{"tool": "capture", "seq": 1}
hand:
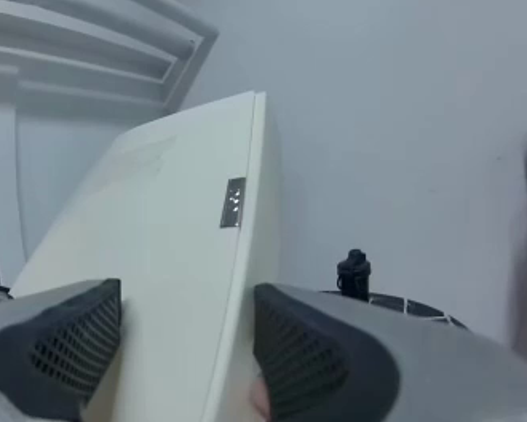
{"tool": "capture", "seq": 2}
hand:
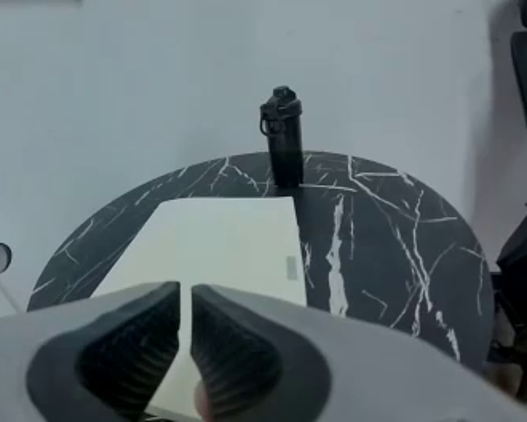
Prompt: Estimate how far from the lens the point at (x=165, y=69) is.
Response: 87.6 cm

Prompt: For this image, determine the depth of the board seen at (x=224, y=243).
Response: 32.0 cm

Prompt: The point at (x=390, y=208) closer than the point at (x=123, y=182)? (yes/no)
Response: yes

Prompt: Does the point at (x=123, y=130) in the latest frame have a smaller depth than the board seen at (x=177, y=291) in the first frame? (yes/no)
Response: no

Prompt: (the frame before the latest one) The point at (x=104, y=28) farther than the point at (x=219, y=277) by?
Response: 75.8 cm

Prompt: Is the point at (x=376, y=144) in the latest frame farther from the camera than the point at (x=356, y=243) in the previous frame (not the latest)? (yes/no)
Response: no

